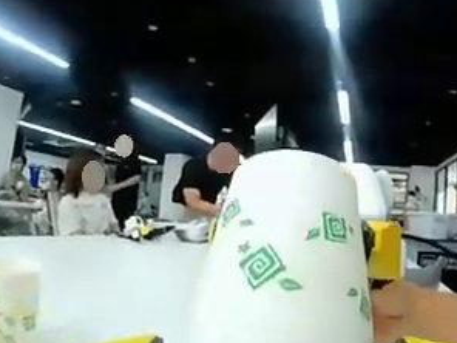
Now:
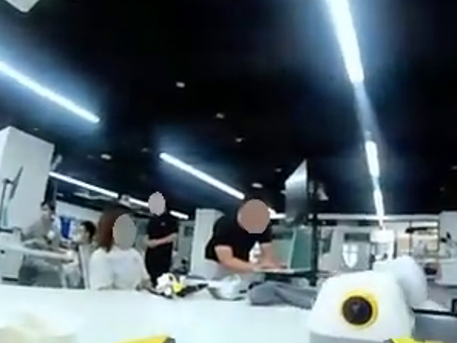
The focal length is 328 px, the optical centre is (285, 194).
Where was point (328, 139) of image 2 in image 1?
[300, 87]
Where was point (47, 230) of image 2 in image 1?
[16, 181]
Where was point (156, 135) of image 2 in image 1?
[127, 79]
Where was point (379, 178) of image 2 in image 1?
[350, 128]
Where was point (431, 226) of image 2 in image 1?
[400, 178]
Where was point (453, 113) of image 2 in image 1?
[428, 69]
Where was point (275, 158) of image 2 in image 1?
[245, 103]
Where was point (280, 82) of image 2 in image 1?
[254, 28]
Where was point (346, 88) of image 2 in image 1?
[322, 38]
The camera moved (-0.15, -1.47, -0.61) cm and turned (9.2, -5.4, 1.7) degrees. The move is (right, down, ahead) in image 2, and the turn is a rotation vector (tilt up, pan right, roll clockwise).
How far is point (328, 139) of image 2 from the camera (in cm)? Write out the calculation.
Same point in image 1: (300, 87)
Lens distortion: small
Without the rotation = (300, 87) rotated by (-9.2, 5.4, -1.7) degrees = (328, 141)
Parallax in y = 141 − 139 = 2 px, too small to triangulate
Estimated depth ≈ 429.3 cm
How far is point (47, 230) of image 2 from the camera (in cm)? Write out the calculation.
Same point in image 1: (16, 181)
Lens distortion: too large to triangulate
Estimated depth ≈ 324.1 cm
